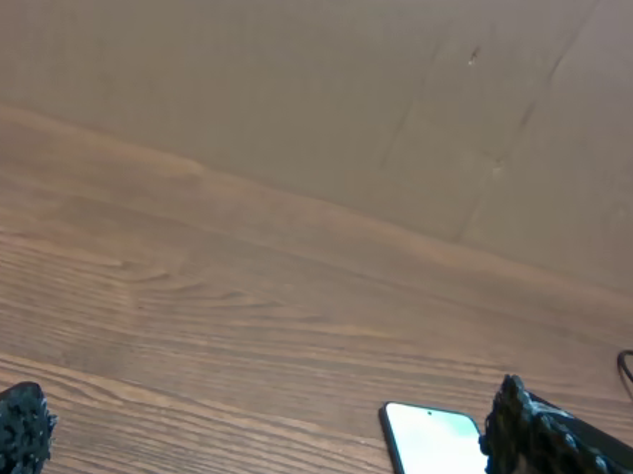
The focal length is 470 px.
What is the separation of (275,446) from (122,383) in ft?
0.329

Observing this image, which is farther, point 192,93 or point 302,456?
point 192,93

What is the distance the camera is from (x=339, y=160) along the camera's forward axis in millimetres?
591

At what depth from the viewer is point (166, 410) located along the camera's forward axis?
0.268 metres

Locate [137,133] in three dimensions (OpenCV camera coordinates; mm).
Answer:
(-219, -127, 552)

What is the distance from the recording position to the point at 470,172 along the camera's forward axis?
2.017 feet

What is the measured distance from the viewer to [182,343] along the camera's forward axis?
1.042 ft

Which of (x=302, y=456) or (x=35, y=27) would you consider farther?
(x=35, y=27)

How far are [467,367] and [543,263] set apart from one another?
339 mm

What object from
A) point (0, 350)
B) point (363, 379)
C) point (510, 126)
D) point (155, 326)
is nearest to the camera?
point (0, 350)

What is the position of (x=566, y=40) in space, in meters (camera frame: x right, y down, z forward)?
(0.280, -0.221, 0.549)

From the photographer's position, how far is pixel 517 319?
0.532m

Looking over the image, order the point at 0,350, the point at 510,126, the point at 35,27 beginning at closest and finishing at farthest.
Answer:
the point at 0,350 < the point at 35,27 < the point at 510,126

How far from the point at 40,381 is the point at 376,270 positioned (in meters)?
0.344

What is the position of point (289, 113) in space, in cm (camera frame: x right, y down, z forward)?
(-3.4, -14.8, 55.8)

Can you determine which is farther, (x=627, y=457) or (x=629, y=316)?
(x=629, y=316)

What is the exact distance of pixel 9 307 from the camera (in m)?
0.285

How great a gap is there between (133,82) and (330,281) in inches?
12.77

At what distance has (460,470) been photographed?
12.32 inches

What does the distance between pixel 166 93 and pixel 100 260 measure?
257 millimetres

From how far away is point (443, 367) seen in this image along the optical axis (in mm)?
407

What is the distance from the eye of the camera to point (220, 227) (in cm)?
46.5

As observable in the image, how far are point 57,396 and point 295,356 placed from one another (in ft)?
0.540
